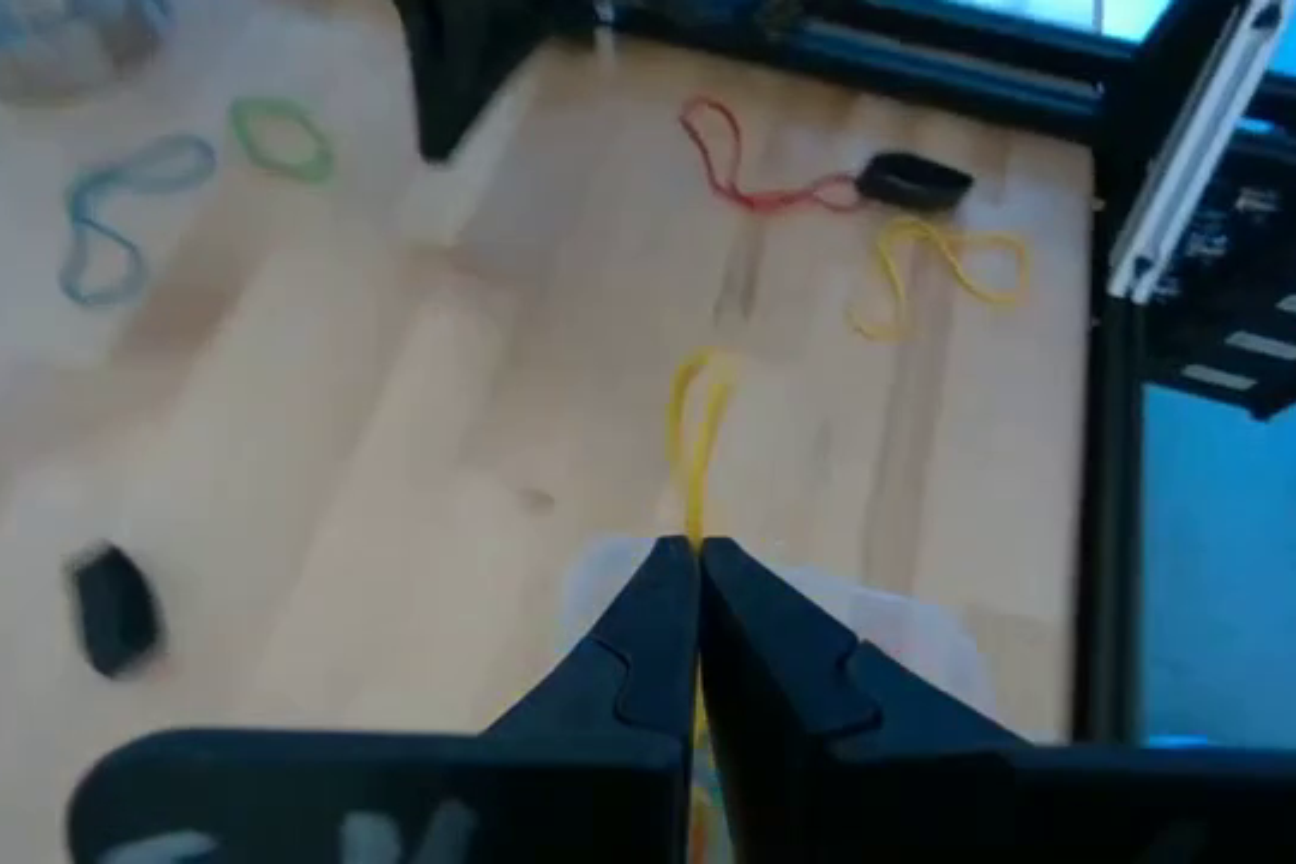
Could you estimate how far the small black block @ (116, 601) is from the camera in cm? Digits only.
31.3
